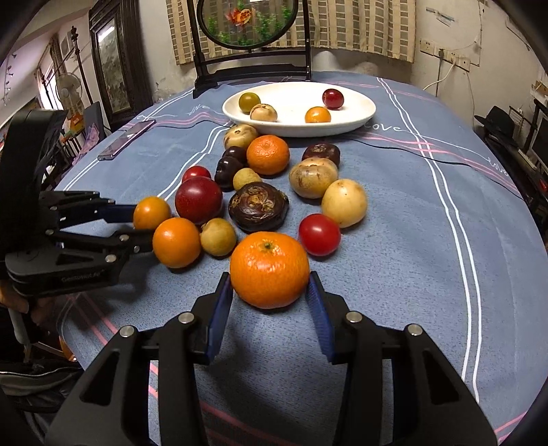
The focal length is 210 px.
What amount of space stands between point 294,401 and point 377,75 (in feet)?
4.307

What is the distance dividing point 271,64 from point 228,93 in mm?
170

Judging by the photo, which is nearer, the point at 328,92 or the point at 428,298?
the point at 428,298

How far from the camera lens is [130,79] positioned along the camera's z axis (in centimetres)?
101.0

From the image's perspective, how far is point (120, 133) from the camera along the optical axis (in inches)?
15.55

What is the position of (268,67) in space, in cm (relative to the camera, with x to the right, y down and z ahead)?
(-0.8, -46.0, 49.3)

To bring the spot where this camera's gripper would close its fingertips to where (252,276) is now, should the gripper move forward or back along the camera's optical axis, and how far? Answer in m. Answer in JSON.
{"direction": "back", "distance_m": 0.029}

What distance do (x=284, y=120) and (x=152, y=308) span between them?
304 millimetres

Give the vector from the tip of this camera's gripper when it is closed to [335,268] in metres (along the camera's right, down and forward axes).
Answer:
(0.044, -0.006, 0.010)

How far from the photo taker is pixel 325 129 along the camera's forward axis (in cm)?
23.0

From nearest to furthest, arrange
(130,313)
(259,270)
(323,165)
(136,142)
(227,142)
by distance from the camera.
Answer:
(259,270)
(130,313)
(323,165)
(227,142)
(136,142)

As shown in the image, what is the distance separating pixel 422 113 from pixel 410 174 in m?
0.266

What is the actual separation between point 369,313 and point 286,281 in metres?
0.063

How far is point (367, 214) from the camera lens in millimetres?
167

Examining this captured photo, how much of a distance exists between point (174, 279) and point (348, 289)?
124 millimetres

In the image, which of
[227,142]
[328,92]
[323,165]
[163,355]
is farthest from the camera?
[328,92]

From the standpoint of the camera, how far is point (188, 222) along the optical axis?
0.479 feet

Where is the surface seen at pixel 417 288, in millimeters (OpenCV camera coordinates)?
(102, 45, 117)

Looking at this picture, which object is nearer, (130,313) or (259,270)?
(259,270)

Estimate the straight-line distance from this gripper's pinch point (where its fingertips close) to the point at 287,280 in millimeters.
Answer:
31

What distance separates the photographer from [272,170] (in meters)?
0.207

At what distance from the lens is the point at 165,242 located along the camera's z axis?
0.430 ft

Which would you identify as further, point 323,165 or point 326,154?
point 326,154

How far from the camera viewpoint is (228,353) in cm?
10.5

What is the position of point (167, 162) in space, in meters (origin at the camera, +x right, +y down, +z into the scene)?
(-0.147, -0.088, 0.265)

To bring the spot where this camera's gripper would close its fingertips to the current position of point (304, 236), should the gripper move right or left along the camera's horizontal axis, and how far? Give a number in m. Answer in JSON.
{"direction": "right", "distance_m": 0.022}

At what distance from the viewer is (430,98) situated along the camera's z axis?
0.394 meters
